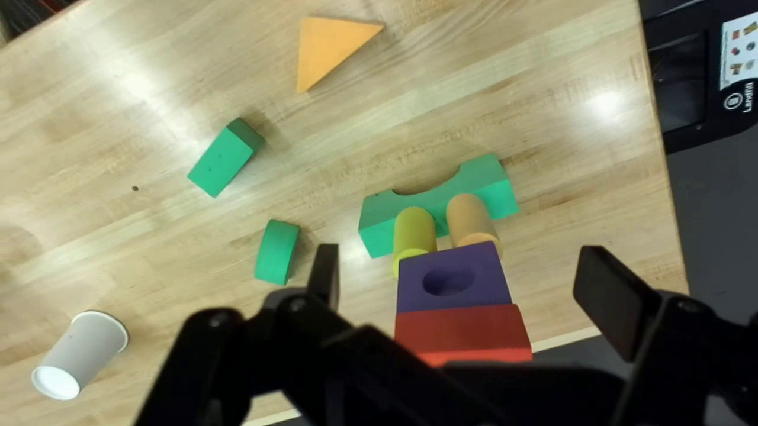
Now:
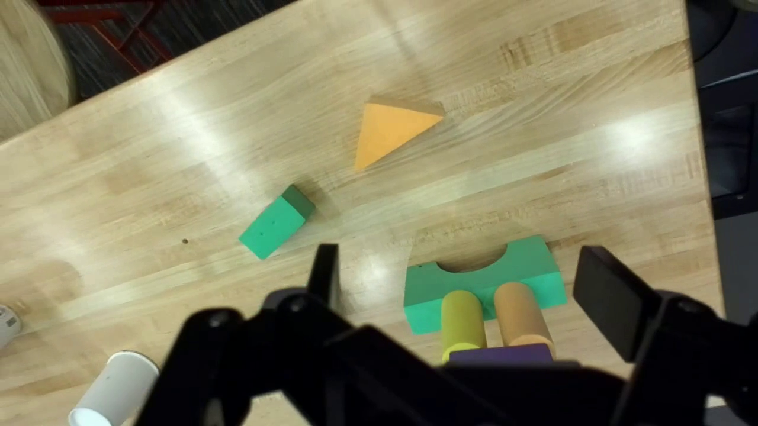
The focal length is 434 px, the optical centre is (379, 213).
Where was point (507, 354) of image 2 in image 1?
[456, 257]
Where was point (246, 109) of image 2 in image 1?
[181, 38]
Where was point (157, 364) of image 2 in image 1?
[123, 323]
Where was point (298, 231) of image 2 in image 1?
[249, 164]
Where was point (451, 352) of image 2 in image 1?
[400, 260]
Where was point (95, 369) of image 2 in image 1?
[58, 332]
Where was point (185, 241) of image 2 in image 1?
[135, 188]
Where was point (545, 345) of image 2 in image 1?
[491, 243]
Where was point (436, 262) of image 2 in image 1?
[391, 189]
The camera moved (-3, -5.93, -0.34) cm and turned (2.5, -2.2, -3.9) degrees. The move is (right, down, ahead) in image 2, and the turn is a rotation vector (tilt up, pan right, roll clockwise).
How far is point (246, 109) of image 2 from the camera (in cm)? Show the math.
Same point in image 1: (181, 38)
Lens distortion: small
With the camera's turn undone = (181, 38) rotated by (-2.5, 2.2, 3.9) degrees = (215, 50)
Shift in y = 50 - 109 = -59 px
Pixels from centre = 50 - 213 = -163 px
Depth = (focal length * move down - pixels from centre * move ahead) / shift = (434 * (-5.93) - (-163) * (-0.34)) / (-59) = (-2573.62 - 55.42) / (-59) = -2629.04 / (-59) = 44.6 cm
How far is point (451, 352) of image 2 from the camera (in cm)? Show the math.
Same point in image 1: (400, 260)
Lens distortion: small
With the camera's turn undone = (400, 260) rotated by (-2.5, 2.2, 3.9) degrees = (413, 281)
Shift in y = 281 - 352 = -71 px
Pixels from centre = 281 - 213 = 68 px
Depth = (focal length * move down - pixels from centre * move ahead) / shift = (434 * (-5.93) - 68 * (-0.34)) / (-71) = (-2573.62 - (-23.12)) / (-71) = -2550.5 / (-71) = 35.9 cm
